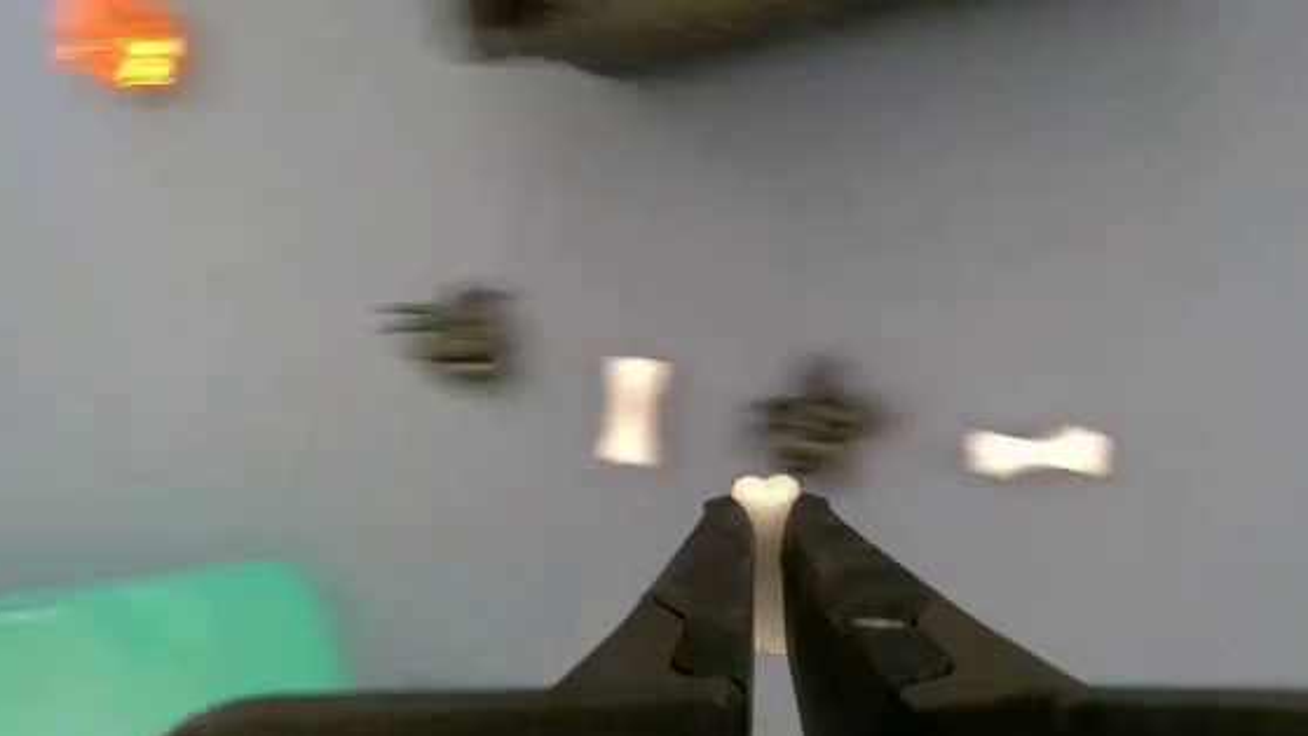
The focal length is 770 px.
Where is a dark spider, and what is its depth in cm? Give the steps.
Location: (455, 326)
Edges: (446, 294), (449, 379)
Size in the image = √((449 − 446)² + (379 − 294)²) = 85 px
Real size ≈ 2.0 cm
Depth = focal length × real size / size in the image = 770 × 2.0 / 85 = 18.1 cm
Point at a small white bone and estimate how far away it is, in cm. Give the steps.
Location: (1077, 448)
Edges: (964, 455), (1112, 451)
Size in the image = √((1112 − 964)² + (455 − 451)²) = 148 px
Real size ≈ 3.1 cm
Depth = focal length × real size / size in the image = 770 × 3.1 / 148 = 16.1 cm
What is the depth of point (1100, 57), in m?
0.160
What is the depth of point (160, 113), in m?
0.198
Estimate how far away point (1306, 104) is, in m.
0.155
